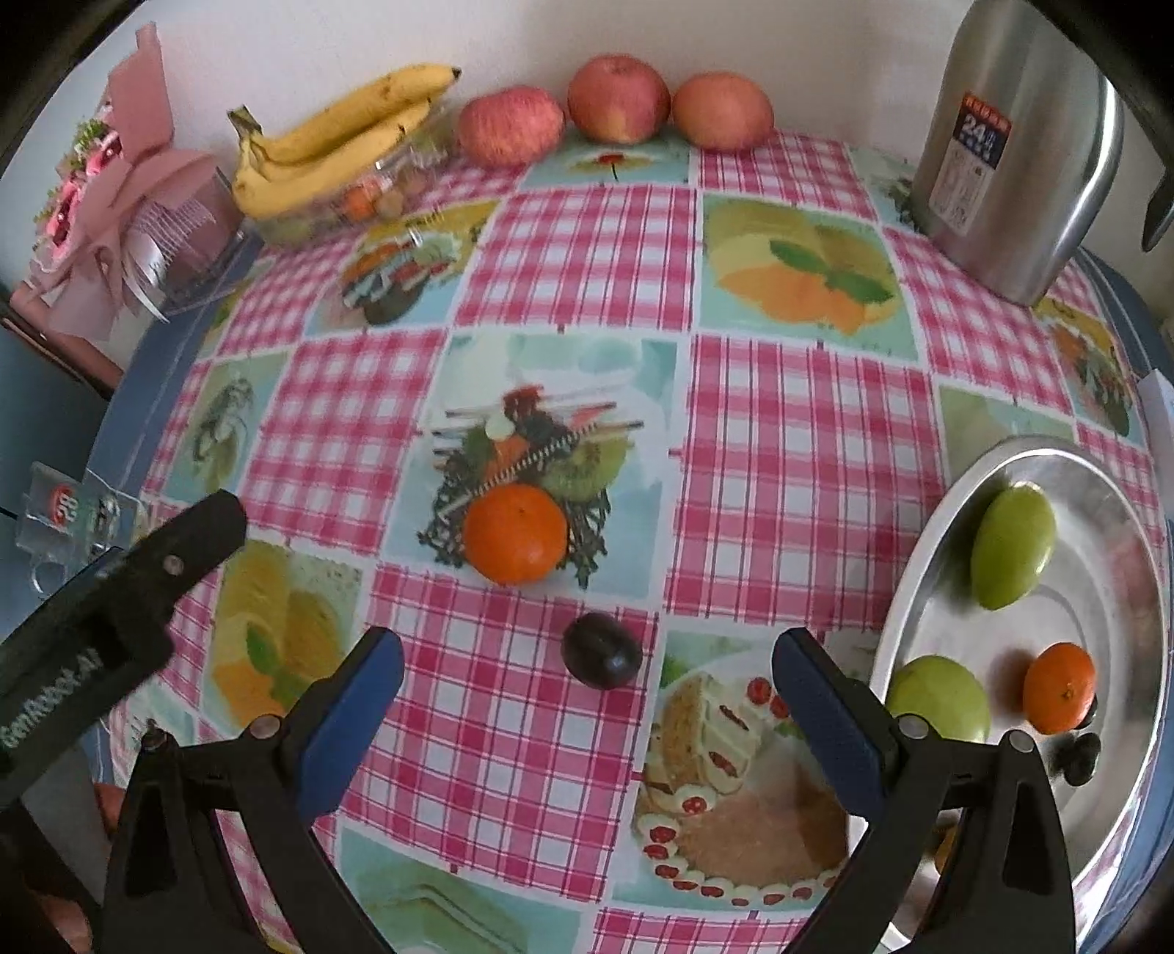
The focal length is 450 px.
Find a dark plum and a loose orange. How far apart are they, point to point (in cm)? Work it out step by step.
Dark plum: pixel (602, 650), depth ≈ 13.6 cm
Loose orange: pixel (515, 533), depth ≈ 14.7 cm
Offset in the image plane ≈ 4.6 cm
Depth offset = 14.7 - 13.6 = 1.1 cm
Distance = sqrt(offset in the image plane^2 + depth offset^2) = sqrt(4.6^2 + 1.1^2) = 4.7 cm
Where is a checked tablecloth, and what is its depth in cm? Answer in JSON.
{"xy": [799, 470], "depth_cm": 16.4}
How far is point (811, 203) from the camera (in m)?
0.210
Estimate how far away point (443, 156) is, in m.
0.267
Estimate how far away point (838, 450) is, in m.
0.164
